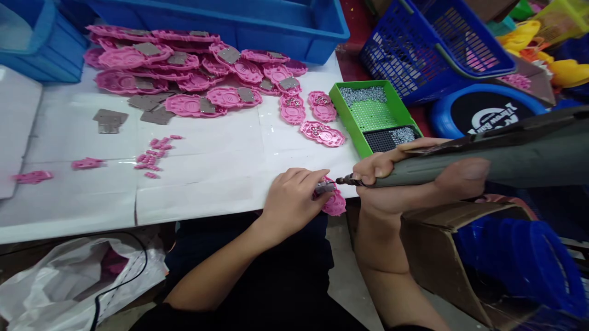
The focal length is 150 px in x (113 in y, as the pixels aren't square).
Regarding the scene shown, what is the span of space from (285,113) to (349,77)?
0.750ft

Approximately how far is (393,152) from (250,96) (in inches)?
10.49

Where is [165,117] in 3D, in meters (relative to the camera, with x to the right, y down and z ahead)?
(-0.207, -0.109, 0.246)

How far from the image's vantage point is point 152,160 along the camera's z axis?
0.733 feet

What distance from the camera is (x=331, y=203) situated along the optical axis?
261 mm

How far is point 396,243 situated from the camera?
0.220 metres

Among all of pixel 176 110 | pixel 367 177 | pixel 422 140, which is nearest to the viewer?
pixel 422 140

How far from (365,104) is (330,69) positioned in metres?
0.143

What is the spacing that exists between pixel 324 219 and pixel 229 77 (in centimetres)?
51.8

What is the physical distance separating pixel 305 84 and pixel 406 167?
1.052 ft

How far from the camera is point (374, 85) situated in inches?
12.94

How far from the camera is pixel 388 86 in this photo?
33.2cm

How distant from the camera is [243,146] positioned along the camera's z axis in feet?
0.858

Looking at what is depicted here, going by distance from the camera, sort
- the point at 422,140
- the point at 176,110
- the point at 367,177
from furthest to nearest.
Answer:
the point at 176,110 > the point at 367,177 > the point at 422,140

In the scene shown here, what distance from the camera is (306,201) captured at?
20.0 centimetres

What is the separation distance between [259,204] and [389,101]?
41.2 centimetres

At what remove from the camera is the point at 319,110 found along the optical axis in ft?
1.013

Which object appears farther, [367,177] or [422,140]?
[367,177]

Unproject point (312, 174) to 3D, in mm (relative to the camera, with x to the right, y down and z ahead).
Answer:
(36, 16, 215)

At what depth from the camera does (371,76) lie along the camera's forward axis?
369 mm

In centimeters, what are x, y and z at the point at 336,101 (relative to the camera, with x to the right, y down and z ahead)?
(10.2, -18.0, 30.9)
